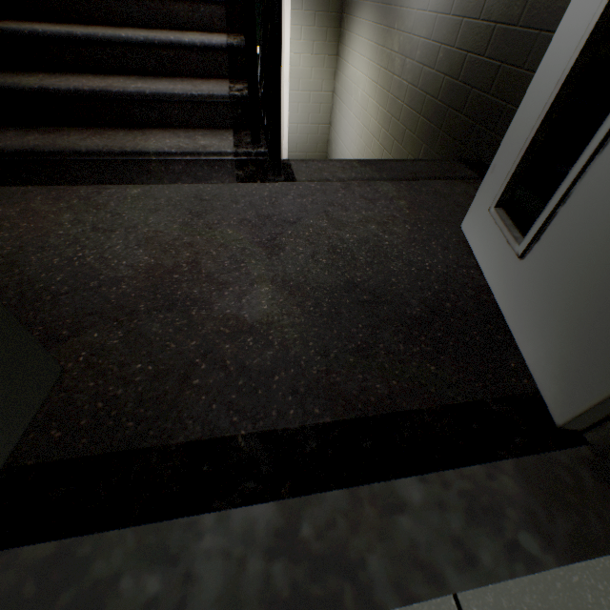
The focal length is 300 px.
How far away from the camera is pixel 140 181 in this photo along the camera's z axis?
1564mm

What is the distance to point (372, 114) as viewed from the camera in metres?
3.81

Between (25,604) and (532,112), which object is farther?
(532,112)

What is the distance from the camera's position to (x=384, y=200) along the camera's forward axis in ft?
5.31

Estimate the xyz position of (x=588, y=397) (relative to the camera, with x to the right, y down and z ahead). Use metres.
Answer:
(0.67, 0.22, 0.72)

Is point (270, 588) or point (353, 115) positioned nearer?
point (270, 588)

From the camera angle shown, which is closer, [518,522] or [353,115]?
[518,522]

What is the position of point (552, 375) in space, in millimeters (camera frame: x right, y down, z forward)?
(671, 190, 828)

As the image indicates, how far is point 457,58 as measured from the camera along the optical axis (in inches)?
89.5

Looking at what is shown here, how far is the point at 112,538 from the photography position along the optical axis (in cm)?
59

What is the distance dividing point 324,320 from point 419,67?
2.96 meters

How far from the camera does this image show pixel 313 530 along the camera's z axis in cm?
62

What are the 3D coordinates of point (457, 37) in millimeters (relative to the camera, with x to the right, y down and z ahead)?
(1124, -1977, 2256)

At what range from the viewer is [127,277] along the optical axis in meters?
1.09

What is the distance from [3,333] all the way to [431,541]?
0.99 meters

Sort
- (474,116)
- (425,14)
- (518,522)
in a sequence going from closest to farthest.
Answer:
(518,522), (474,116), (425,14)

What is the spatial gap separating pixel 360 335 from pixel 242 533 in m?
0.60

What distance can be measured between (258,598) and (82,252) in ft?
4.05

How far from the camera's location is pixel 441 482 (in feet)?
2.29

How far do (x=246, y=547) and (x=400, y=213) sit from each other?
1449 millimetres

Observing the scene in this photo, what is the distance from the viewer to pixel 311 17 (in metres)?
4.56

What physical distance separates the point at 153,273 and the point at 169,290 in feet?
0.39

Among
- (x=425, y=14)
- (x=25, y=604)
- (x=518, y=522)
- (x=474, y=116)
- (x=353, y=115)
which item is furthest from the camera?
(x=353, y=115)
